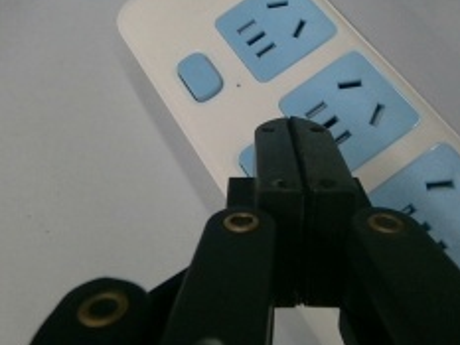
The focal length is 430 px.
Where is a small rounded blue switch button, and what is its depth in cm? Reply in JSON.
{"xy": [200, 75], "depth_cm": 15.3}
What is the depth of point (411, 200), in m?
0.13
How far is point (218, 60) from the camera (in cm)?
15.6
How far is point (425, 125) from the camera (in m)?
0.13
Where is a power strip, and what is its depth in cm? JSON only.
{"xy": [251, 56], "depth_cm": 15.3}
